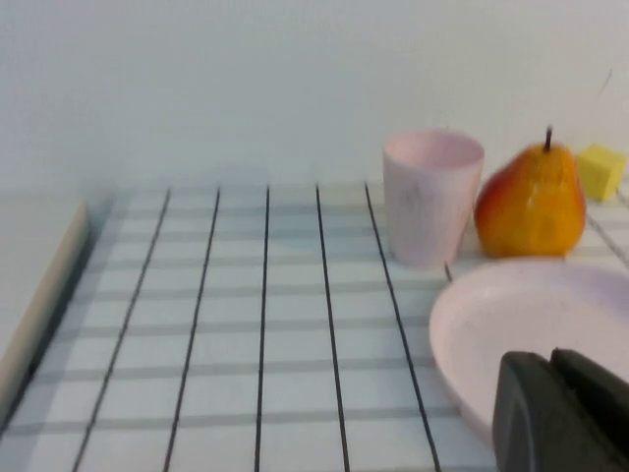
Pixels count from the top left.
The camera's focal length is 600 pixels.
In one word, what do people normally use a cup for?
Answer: Drinking
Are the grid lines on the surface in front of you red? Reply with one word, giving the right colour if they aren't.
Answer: Black
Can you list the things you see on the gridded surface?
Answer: Cup, pear, plate, small yellow object
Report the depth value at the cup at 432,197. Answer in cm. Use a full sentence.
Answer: The image puts the cup at 432,197 at a depth of 44.4cm.
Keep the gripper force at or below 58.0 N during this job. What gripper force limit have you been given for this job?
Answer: The gripper force limit is 58.0 N.
